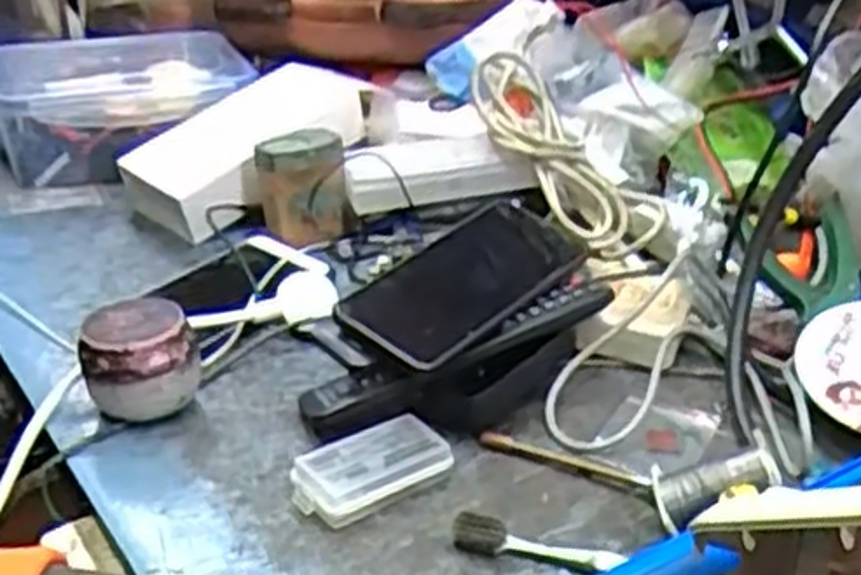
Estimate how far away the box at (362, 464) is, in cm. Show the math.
Edges: (293, 504), (445, 439)
True size ~ 9.1 cm
Apparent size = sqrt((445 - 293)**2 + (504 - 439)**2) = 165 px
Focal length ~ 1110 px
Distance = focal length * true size / apparent size = 1110 * 9.1 / 165 = 61.2 cm
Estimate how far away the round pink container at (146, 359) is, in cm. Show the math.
Edges: (141, 296), (140, 423)
True size ~ 7.4 cm
Apparent size = sqrt((141 - 140)**2 + (423 - 296)**2) = 127 px
Distance = focal length * true size / apparent size = 1110 * 7.4 / 127 = 64.7 cm
